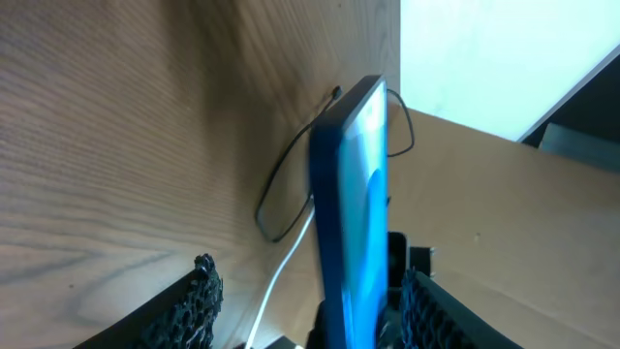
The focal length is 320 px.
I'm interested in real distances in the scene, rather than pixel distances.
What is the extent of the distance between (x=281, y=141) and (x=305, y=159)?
0.109 metres

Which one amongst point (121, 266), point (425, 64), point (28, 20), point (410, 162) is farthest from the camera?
point (410, 162)

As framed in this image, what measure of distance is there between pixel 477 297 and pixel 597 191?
1.384 feet

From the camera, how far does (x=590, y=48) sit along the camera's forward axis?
0.517 metres

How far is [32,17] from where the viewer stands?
144mm

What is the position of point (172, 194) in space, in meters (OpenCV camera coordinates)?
(-0.123, 0.017, 0.276)

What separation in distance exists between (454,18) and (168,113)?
56.9 centimetres

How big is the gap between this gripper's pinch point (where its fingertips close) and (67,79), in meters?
0.170

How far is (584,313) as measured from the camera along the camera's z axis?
771 mm

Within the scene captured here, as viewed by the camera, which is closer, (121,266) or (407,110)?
(121,266)

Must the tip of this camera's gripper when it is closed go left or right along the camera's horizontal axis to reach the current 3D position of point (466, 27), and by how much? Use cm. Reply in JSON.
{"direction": "right", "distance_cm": 29.3}

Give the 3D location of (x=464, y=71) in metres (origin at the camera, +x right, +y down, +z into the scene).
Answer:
(0.353, -0.240, 0.725)

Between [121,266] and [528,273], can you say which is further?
[528,273]

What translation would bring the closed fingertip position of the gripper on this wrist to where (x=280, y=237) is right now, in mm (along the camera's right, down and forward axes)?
(-57, 80, 474)

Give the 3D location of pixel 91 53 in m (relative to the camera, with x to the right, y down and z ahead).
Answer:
(-0.122, -0.067, 0.171)

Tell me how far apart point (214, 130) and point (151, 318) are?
0.243 meters

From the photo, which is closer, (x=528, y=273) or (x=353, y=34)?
(x=353, y=34)

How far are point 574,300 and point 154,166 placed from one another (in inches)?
39.53

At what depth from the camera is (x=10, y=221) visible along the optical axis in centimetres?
17.1

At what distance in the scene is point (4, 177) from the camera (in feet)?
0.523

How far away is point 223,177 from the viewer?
33.3 cm

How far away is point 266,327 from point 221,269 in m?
0.415

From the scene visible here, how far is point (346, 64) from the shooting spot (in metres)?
0.505

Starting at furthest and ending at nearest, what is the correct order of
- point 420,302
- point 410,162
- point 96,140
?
point 410,162 > point 96,140 > point 420,302

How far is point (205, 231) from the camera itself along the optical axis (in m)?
0.346

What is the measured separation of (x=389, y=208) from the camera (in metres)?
0.987

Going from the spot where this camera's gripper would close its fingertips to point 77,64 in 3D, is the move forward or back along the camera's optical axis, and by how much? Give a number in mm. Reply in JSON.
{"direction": "forward", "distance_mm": 72}
